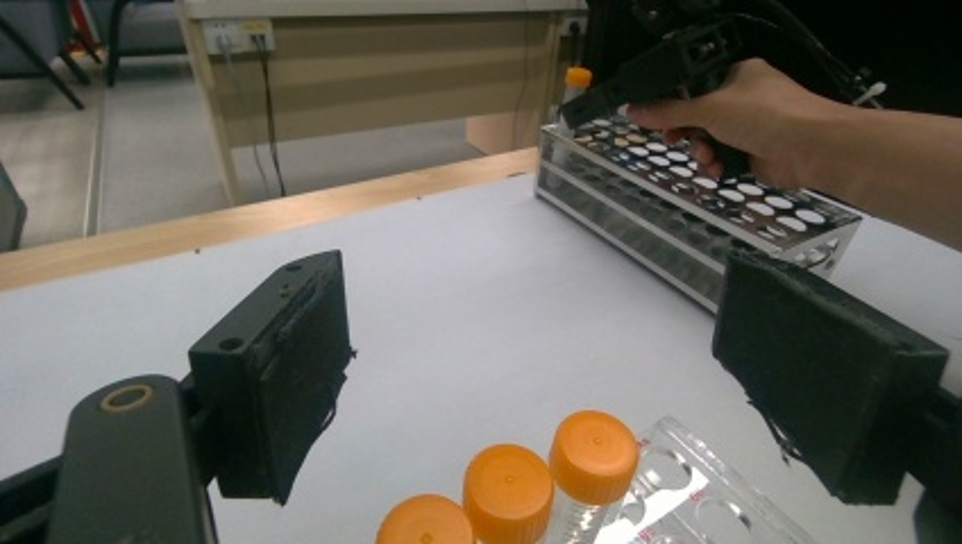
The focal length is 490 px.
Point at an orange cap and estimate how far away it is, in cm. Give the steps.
Pixel: (509, 486)
Endpoints: (463, 494), (552, 494)
Span in the image = 552 − 463 = 89 px
Actual span ≈ 2.0 cm
Distance = focal length × actual span / span in the image = 490 × 2.0 / 89 = 11.0 cm
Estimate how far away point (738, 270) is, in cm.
9.3
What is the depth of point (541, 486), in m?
0.110
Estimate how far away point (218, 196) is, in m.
1.948
